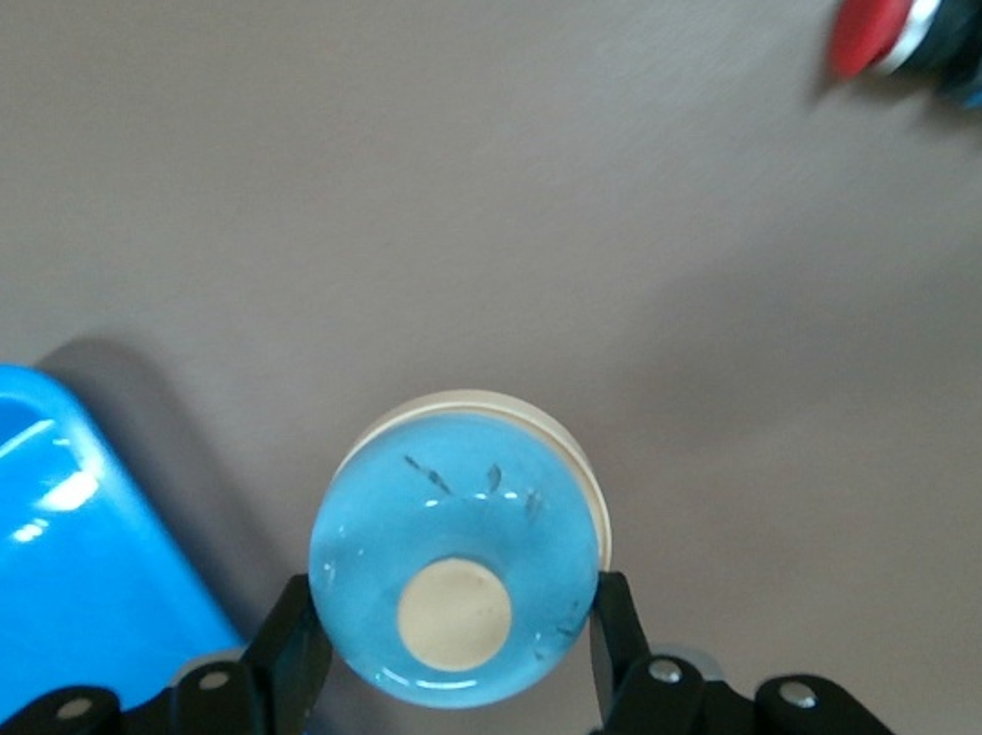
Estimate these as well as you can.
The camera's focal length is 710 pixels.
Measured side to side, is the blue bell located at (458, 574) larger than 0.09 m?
no

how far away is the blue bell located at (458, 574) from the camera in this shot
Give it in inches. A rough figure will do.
5 in

